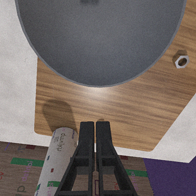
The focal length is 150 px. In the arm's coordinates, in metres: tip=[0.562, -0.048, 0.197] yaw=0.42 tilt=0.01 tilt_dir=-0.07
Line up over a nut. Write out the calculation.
Nut: pixel (183, 62)
Where the gripper would land: (93, 66)
Offset right in the image: about 0.138 m
Offset up in the image: about -0.002 m
Image right, in the arm's axes = (cos(yaw), sin(yaw)) = (cos(0.42), sin(0.42)) = (0.913, 0.408)
Image up, in the arm's axes = (-sin(yaw), cos(yaw)) = (-0.408, 0.913)
Move = offset right * image right + offset up * image up = 0.138 * (0.913, 0.408) + (-0.002) * (-0.408, 0.913) = (0.127, 0.054) m
New position = tip + move = (0.562, -0.048) + (0.127, 0.054) = (0.689, 0.006) m
Length of the move = sqrt(0.127^2 + 0.054^2) = 0.138 m
Already lined up (within 0.02 m)? 0.138 >= 0.02, so no
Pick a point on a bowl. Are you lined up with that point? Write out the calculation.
Bowl: pixel (99, 35)
Where the gripper would land: (93, 66)
Offset right in the image: about 0.010 m
Offset up in the image: about 0.038 m
Image right, in the arm's axes = (cos(yaw), sin(yaw)) = (cos(0.42), sin(0.42)) = (0.913, 0.408)
Image up, in the arm's axes = (-sin(yaw), cos(yaw)) = (-0.408, 0.913)
Move = offset right * image right + offset up * image up = 0.010 * (0.913, 0.408) + 0.038 * (-0.408, 0.913) = (-0.006, 0.039) m
New position = tip + move = (0.562, -0.048) + (-0.006, 0.039) = (0.556, -0.009) m
Length of the move = sqrt((-0.006)^2 + 0.039^2) = 0.039 m
Lined up (within 0.02 m)? 0.039 >= 0.02, so no
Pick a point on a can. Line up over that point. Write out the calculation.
Can: pixel (57, 160)
Where the gripper would land: (93, 66)
Offset right in the image: about -0.060 m
Offset up in the image: about -0.133 m
Image right, in the arm's axes = (cos(yaw), sin(yaw)) = (cos(0.42), sin(0.42)) = (0.913, 0.408)
Image up, in the arm's axes = (-sin(yaw), cos(yaw)) = (-0.408, 0.913)
Move = offset right * image right + offset up * image up = -0.060 * (0.913, 0.408) + (-0.133) * (-0.408, 0.913) = (-0.001, -0.146) m
New position = tip + move = (0.562, -0.048) + (-0.001, -0.146) = (0.561, -0.194) m
Length of the move = sqrt((-0.001)^2 + (-0.146)^2) = 0.146 m
Already lined up (within 0.02 m)? 0.146 >= 0.02, so no
